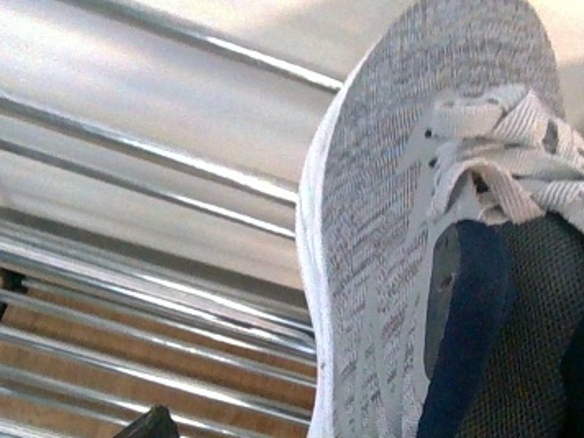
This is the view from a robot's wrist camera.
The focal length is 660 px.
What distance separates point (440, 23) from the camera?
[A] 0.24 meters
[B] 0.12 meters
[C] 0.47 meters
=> A
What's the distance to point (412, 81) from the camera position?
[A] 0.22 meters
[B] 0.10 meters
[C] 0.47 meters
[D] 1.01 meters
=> A
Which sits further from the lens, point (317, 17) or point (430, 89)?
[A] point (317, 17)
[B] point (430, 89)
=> A
